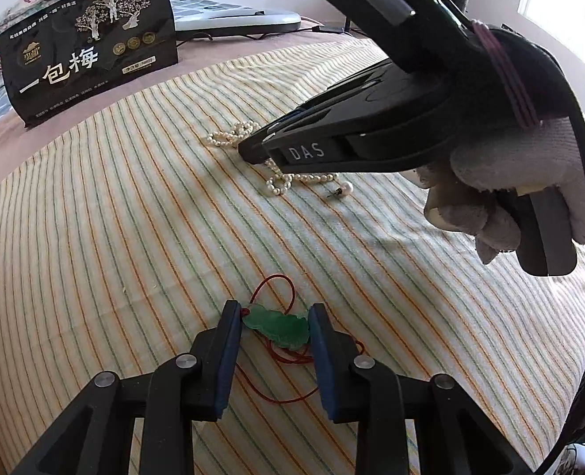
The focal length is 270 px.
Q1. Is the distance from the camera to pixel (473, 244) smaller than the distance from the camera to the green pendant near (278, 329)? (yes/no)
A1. No.

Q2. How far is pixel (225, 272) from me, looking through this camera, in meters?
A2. Approximately 0.133 m.

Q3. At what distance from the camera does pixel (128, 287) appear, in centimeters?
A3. Approximately 12.1 cm.

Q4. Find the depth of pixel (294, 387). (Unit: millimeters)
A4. Approximately 106 mm.

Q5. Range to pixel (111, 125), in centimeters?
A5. Approximately 19.6 cm.

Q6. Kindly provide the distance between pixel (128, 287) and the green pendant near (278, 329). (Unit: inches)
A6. Approximately 3.1 in.

